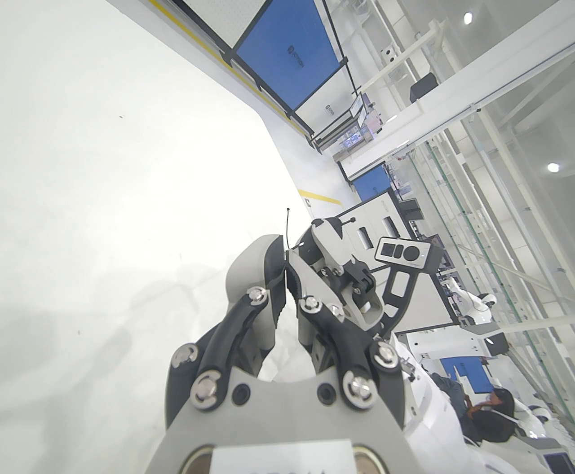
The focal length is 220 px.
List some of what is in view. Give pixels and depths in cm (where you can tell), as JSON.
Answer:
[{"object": "worktop", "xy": [112, 157], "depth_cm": 20.6}, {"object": "zip tie", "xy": [288, 223]}]

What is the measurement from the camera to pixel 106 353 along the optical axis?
14.5cm

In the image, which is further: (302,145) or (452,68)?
(452,68)

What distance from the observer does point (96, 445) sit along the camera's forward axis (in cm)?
12.1

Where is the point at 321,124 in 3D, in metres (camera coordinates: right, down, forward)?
(0.611, -2.002, 3.223)

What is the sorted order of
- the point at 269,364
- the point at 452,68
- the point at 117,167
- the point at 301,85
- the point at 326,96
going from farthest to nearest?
the point at 452,68 → the point at 326,96 → the point at 301,85 → the point at 269,364 → the point at 117,167

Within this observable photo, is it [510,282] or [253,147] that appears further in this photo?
[510,282]

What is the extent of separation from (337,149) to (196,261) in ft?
14.995

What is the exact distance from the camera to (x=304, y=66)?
214.6 centimetres

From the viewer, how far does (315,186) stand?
252.4 centimetres

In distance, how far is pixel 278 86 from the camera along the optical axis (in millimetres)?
2272

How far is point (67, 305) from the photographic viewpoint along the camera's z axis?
139 millimetres

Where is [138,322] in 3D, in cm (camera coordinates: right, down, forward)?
(-12.1, 6.1, 16.7)

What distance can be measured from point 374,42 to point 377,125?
6.000 ft

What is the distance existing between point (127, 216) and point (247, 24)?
229.7 cm

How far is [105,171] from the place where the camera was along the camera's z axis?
0.196 m

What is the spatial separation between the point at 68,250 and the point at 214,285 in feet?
0.419

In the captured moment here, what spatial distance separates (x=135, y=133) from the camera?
0.784ft
